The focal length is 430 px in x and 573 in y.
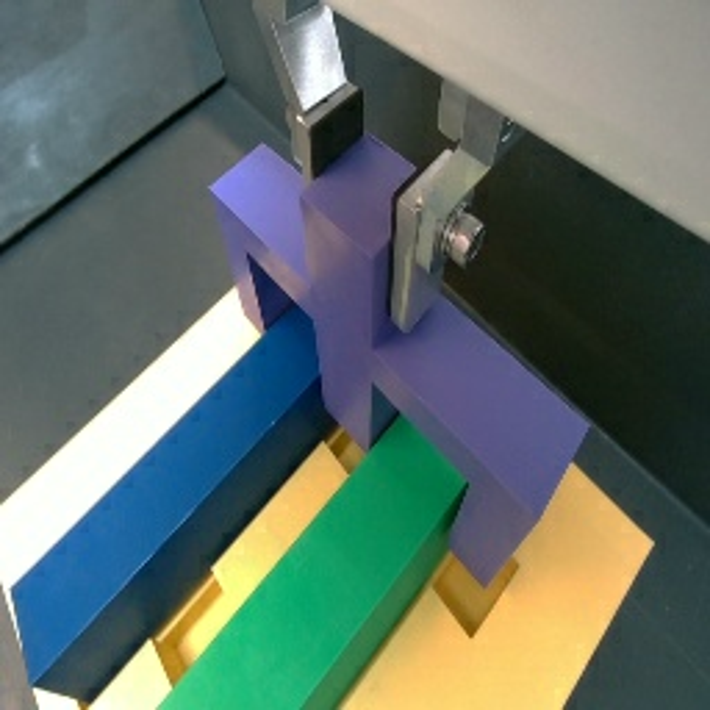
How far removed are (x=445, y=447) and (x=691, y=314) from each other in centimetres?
15.2

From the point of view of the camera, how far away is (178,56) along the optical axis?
429 mm

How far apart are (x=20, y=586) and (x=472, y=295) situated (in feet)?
0.910

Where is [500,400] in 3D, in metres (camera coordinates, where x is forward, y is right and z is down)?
(0.141, 0.050, 0.011)

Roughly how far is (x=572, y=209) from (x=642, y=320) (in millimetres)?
57

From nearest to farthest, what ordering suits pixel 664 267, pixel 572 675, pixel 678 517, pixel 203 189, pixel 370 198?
1. pixel 370 198
2. pixel 572 675
3. pixel 664 267
4. pixel 678 517
5. pixel 203 189

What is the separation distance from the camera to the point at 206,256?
35.5 centimetres

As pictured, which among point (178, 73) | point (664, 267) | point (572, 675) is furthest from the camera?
point (178, 73)

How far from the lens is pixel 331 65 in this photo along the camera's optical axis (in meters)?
0.134

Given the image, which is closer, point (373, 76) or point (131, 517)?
point (131, 517)

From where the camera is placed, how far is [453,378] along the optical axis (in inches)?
5.71

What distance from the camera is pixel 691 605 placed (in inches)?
8.75

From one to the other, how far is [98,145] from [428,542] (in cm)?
41.2

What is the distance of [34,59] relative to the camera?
383 mm

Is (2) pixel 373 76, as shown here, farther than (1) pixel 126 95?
No

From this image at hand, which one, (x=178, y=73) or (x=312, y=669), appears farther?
(x=178, y=73)

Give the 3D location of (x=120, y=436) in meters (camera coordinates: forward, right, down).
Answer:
(0.232, -0.122, 0.033)

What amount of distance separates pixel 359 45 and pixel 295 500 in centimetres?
24.4

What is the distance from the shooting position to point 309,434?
213mm

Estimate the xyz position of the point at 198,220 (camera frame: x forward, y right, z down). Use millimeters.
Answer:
(373, -129, -87)

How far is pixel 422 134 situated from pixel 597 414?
0.580ft

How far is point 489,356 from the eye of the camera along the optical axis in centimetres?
14.8

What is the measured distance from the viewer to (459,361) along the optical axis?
148 millimetres
